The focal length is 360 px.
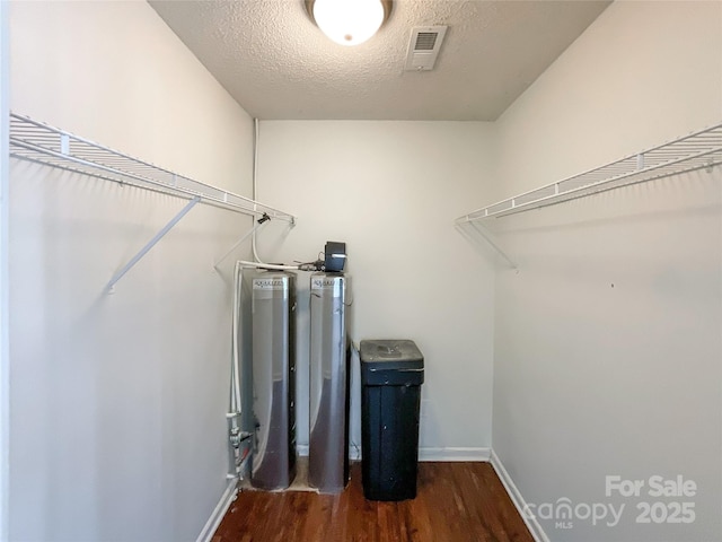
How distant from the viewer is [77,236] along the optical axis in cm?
101

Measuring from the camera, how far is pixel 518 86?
1.98 metres

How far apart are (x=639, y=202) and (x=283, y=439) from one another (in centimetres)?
217

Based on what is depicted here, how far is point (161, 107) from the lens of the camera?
1.41m

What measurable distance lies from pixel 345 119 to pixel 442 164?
752 millimetres

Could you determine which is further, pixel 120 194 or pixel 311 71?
pixel 311 71

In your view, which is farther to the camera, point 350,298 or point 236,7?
point 350,298

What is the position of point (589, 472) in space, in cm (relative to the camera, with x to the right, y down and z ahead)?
(92, 81, 143)

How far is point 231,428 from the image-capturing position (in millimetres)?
2109

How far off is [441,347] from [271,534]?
1513 mm

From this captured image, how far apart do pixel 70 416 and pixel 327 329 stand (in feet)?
4.36

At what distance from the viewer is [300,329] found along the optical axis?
2516 millimetres

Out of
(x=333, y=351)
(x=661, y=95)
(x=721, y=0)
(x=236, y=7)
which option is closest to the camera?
(x=721, y=0)

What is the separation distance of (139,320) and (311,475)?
1.55m

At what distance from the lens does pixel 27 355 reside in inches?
33.9

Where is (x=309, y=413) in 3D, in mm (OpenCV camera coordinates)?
(-326, 907, 2262)

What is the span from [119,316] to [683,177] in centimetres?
177

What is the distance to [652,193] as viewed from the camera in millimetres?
1122

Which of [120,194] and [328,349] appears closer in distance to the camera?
[120,194]

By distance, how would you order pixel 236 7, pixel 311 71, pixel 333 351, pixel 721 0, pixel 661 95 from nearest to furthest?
1. pixel 721 0
2. pixel 661 95
3. pixel 236 7
4. pixel 311 71
5. pixel 333 351

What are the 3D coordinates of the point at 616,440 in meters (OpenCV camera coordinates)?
(0.92, 0.61, 1.28)

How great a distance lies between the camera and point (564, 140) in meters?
1.62

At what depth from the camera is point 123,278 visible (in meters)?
1.19
